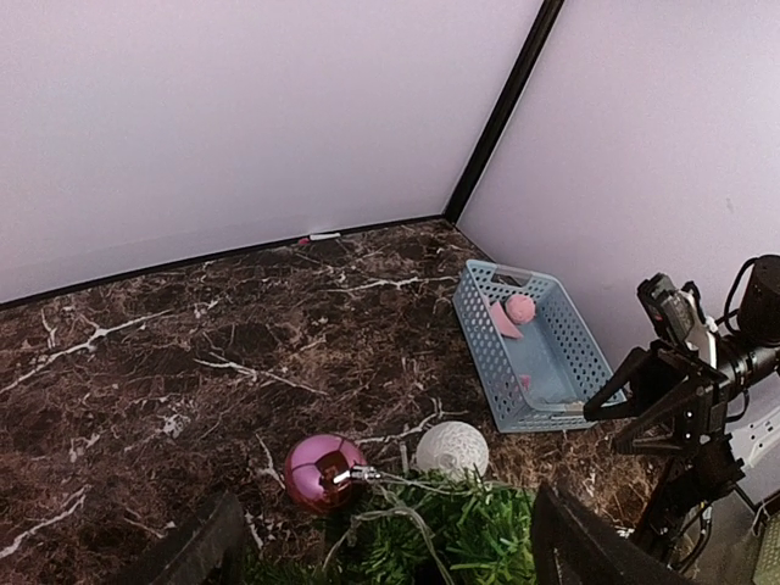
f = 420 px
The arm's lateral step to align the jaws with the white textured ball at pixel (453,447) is 0.044 m to the right.
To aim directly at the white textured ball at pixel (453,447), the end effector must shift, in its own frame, down.
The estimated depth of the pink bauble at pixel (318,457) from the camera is 0.209 m.
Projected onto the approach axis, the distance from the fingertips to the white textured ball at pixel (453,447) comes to 0.129 m.
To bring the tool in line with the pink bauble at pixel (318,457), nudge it left.
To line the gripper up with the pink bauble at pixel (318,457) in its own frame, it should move 0.035 m to the left and 0.077 m down.
